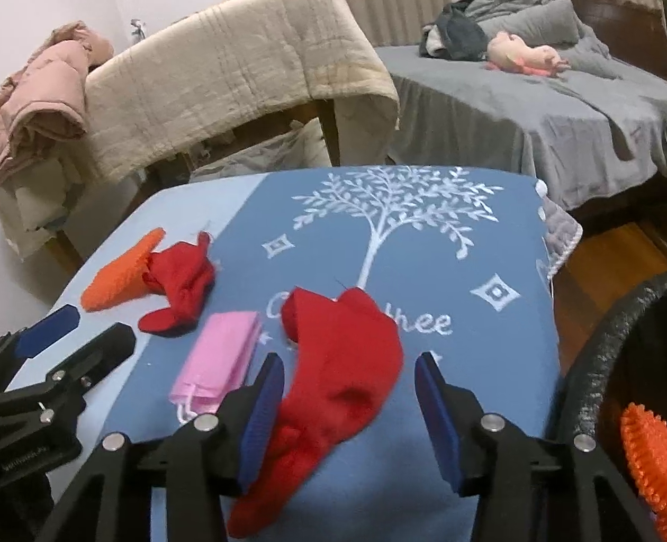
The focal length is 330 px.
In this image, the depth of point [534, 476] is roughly 2 in.
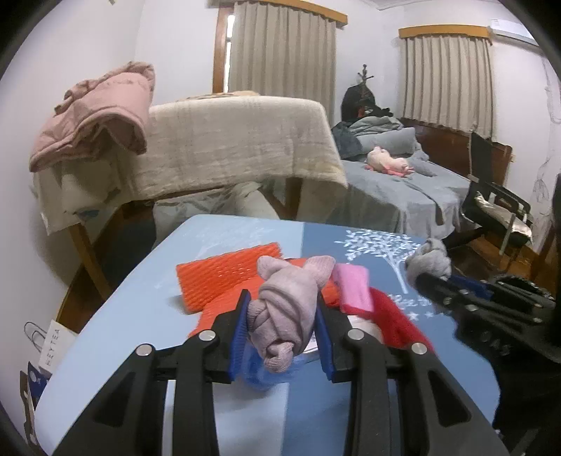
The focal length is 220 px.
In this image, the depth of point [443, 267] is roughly 5 in.
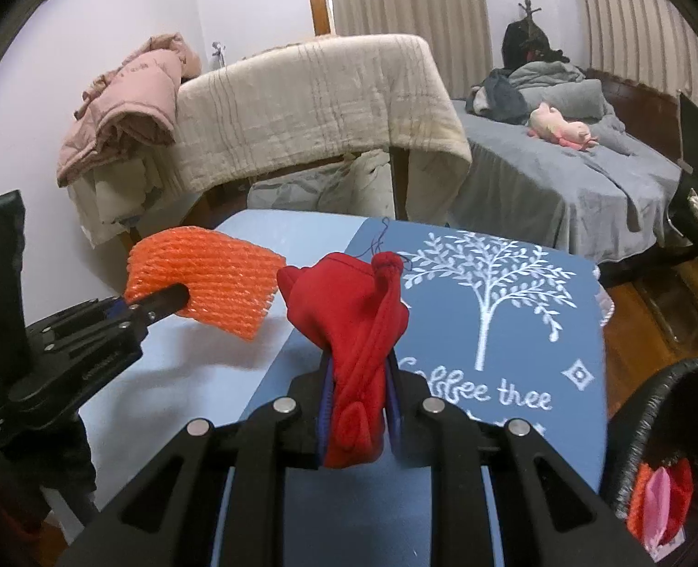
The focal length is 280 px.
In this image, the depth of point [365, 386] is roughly 4 in.
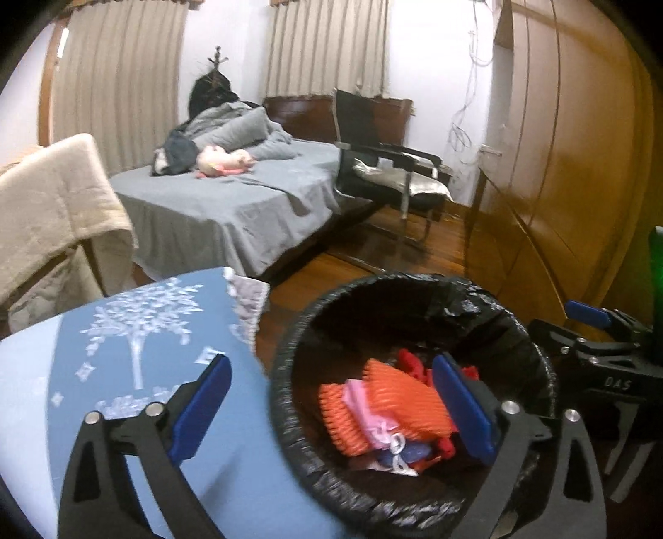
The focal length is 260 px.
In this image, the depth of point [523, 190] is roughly 22 in.
